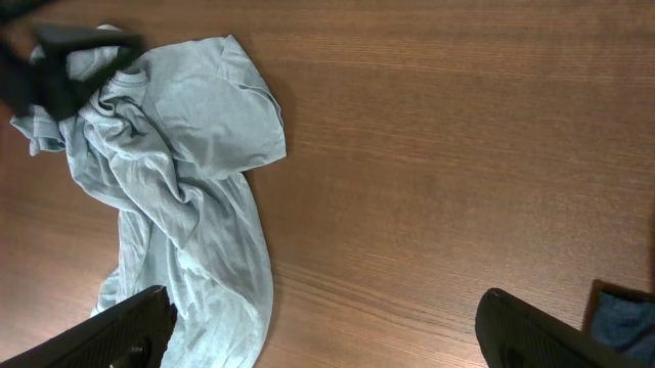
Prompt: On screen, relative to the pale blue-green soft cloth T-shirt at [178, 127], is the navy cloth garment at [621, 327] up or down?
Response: down

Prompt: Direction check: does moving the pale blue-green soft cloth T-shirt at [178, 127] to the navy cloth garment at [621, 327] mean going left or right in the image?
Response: right

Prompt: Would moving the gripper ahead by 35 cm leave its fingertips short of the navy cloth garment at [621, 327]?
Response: No.

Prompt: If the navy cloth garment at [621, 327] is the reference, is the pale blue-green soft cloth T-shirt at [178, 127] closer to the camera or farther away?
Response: farther

